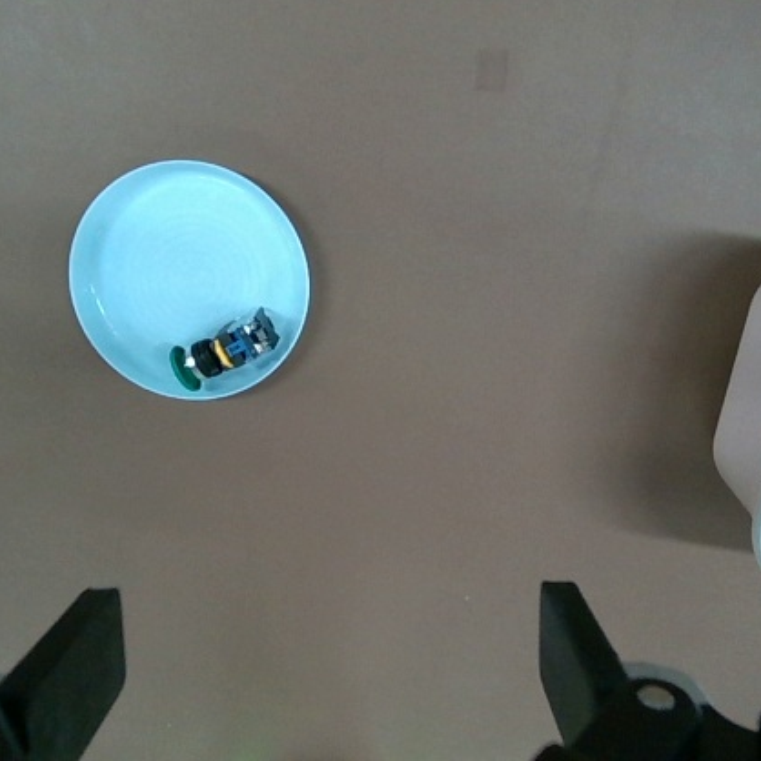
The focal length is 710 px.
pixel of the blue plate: (192,275)
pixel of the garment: Can't see any garment
